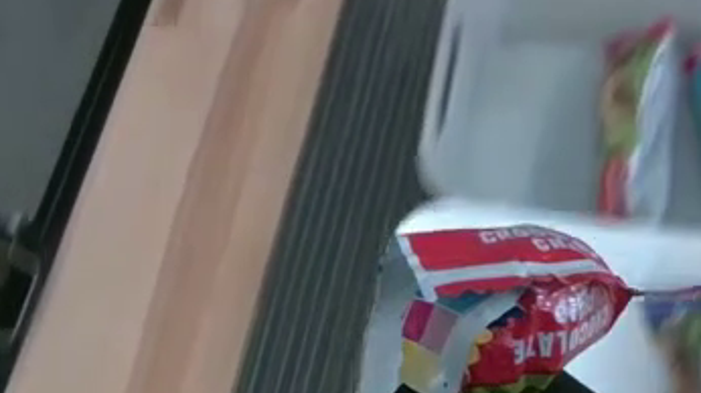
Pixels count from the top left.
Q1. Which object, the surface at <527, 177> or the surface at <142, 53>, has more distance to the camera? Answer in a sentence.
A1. The surface at <142, 53> lies farther out.

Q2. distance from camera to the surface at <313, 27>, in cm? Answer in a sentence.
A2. That's 41.0 cm.

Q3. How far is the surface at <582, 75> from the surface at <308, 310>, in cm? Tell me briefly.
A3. Straight line: 19.2 cm.

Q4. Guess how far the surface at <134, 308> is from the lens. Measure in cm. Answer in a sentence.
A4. It's 36.3 cm away.

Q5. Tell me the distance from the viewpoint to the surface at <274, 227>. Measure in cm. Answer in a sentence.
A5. The camera is 36.4 cm from the surface at <274, 227>.

